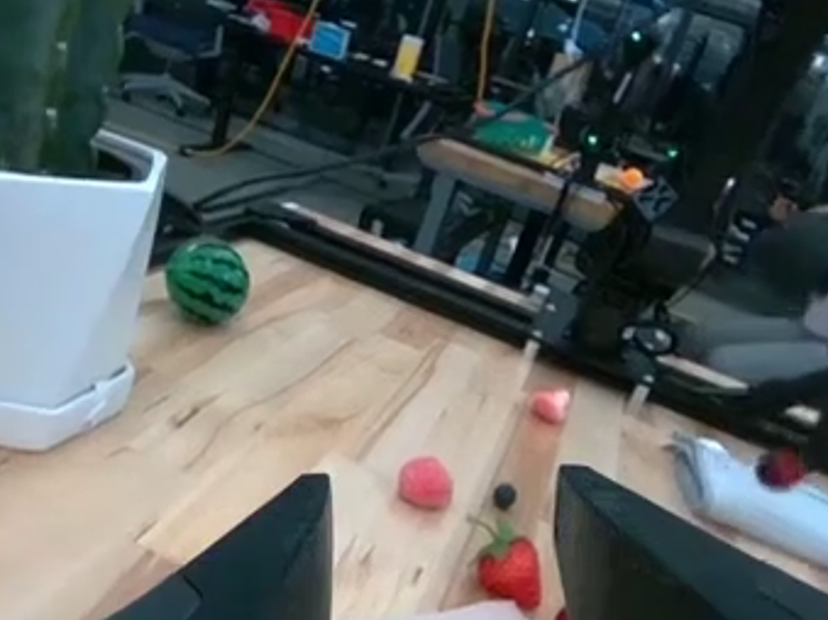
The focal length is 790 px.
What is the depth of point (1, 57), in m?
0.347
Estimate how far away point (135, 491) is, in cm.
39.2
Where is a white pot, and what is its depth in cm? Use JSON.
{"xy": [3, 250], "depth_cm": 34.0}
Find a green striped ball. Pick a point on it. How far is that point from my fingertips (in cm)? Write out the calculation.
Where the fingertips would meet: at (440, 504), depth ≈ 11.0 cm
Green striped ball: at (208, 274), depth ≈ 57.1 cm
Ahead = object depth - fingertip depth = 57.1 - 11.0 = 46.1 cm
Right of the fingertips ≈ -12.5 cm
Down from the fingertips ≈ -8.5 cm
Total distance = √(ahead² + right² + down²) = √(46.1² + (-12.5)² + (-8.5)²) = 48.5 cm
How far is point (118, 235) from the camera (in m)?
0.363
